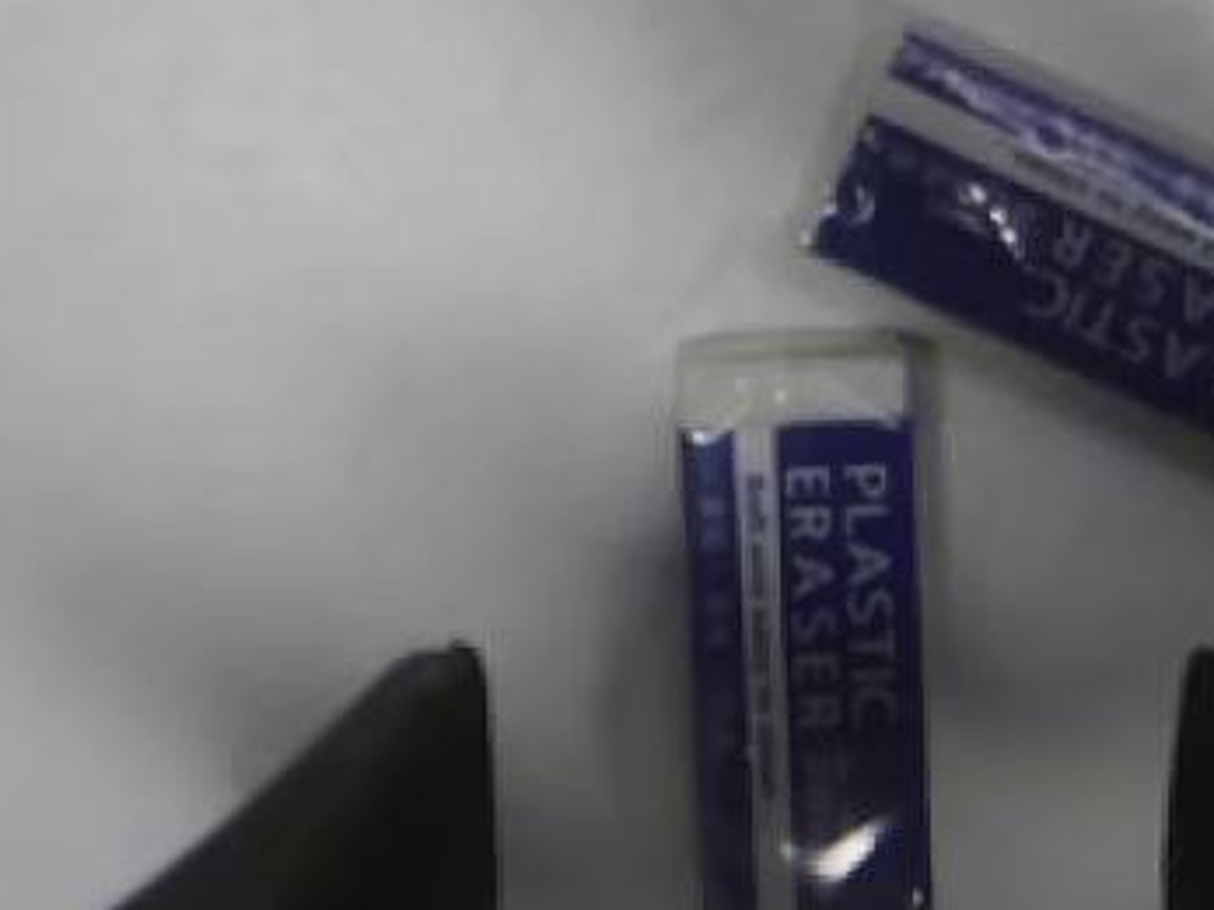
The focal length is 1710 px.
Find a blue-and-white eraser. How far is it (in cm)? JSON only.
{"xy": [802, 446], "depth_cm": 14.4}
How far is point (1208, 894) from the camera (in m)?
0.109
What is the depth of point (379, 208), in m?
0.151
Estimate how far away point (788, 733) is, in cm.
14.7
